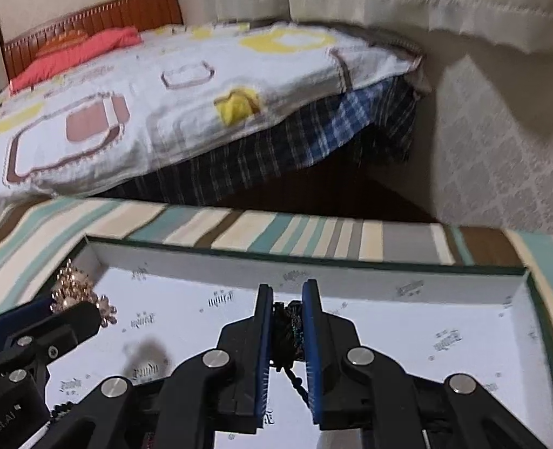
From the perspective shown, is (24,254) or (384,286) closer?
(384,286)

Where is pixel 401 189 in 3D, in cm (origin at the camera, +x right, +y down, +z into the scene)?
(38.0, -10.4, 95.5)

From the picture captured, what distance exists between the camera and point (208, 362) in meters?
0.073

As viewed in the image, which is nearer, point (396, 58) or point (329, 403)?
point (329, 403)

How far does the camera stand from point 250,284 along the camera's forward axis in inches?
8.58

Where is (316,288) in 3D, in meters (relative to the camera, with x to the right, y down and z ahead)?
(0.014, 0.022, 0.113)

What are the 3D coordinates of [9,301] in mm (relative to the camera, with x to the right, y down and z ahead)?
(-253, 75, 231)

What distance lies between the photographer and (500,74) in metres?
0.503

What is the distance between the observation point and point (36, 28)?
1.551 meters

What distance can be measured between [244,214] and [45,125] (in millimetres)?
508

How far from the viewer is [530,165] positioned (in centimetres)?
53.2

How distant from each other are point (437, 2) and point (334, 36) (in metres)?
0.288

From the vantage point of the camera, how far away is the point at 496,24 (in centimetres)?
39.1

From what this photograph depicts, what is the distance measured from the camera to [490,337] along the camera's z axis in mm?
161

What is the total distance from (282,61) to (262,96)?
129mm

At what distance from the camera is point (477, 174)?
67.8cm

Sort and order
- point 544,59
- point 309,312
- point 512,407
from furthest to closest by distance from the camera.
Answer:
point 544,59
point 512,407
point 309,312

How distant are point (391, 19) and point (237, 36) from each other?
0.492 meters

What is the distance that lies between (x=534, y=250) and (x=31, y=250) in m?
0.499

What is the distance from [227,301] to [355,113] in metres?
0.497

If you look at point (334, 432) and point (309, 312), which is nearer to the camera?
point (309, 312)

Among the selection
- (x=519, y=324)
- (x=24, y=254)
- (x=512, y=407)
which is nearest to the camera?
(x=512, y=407)

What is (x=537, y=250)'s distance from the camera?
0.731 feet
